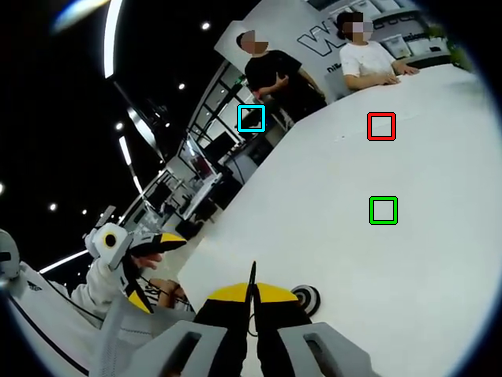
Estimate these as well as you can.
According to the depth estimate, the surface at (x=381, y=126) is 31.4 centimetres from the camera.
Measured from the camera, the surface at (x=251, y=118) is 236.7 centimetres away.
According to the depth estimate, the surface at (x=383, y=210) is 18.1 centimetres from the camera.
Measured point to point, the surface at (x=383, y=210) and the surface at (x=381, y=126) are 27.9 centimetres apart.
